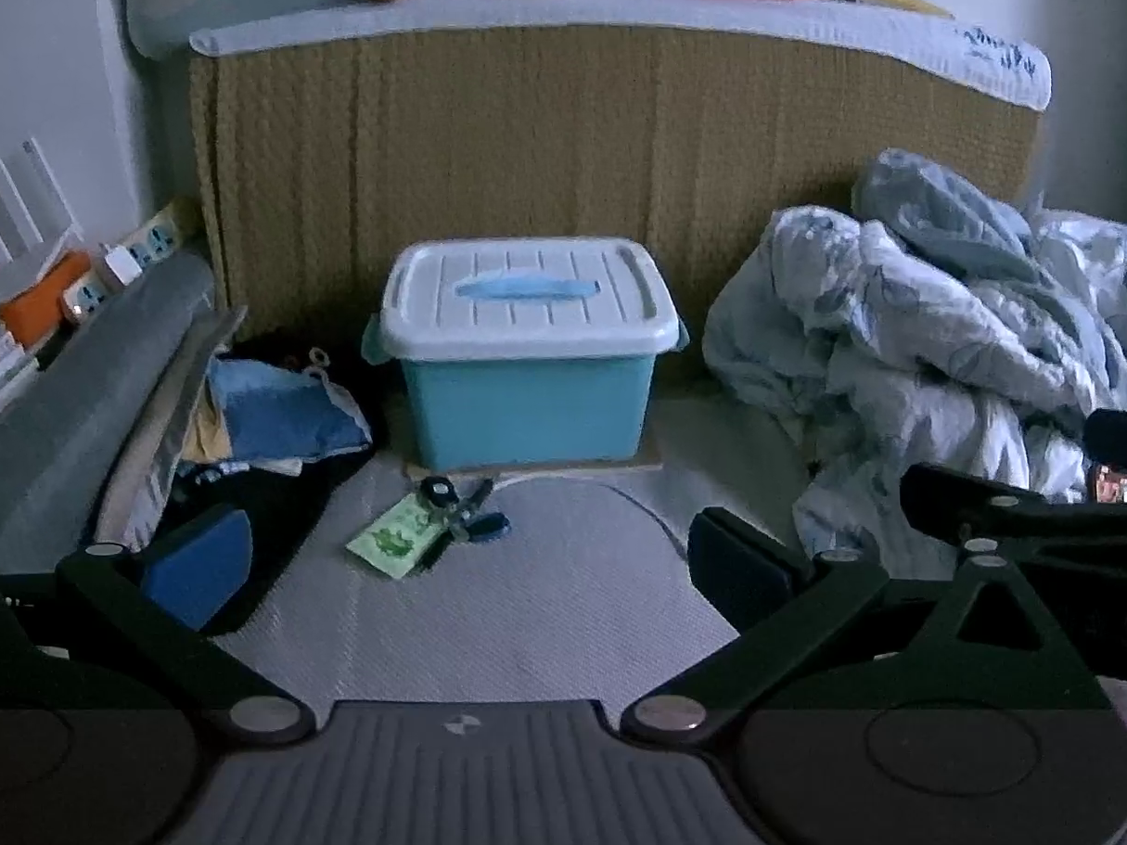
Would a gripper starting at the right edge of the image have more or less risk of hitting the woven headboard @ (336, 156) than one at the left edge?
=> less
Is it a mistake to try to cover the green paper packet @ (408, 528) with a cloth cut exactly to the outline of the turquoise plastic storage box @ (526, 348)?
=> no
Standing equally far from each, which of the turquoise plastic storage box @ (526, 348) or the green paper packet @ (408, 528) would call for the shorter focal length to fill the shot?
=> the turquoise plastic storage box
